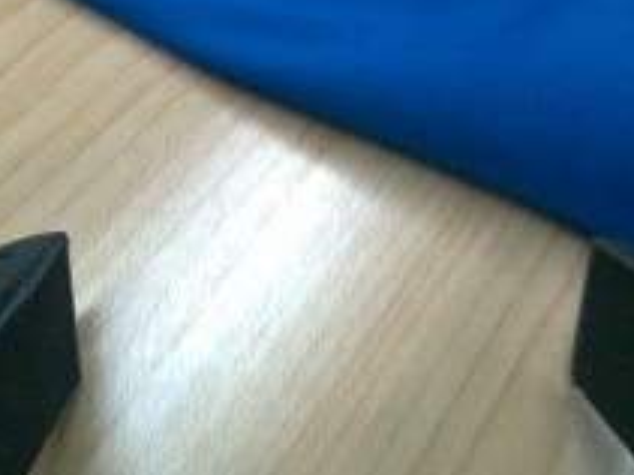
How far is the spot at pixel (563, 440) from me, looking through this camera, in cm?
Close to 10.5 cm.

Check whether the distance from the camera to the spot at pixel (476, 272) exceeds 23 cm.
no

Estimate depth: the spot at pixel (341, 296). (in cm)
About 11.3 cm from the camera.

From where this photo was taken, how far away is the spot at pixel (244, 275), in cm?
Depth: 11.3 cm.

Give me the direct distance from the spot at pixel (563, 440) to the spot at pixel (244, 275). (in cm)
Close to 5.8 cm.

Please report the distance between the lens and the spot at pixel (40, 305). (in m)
Around 0.077 m.

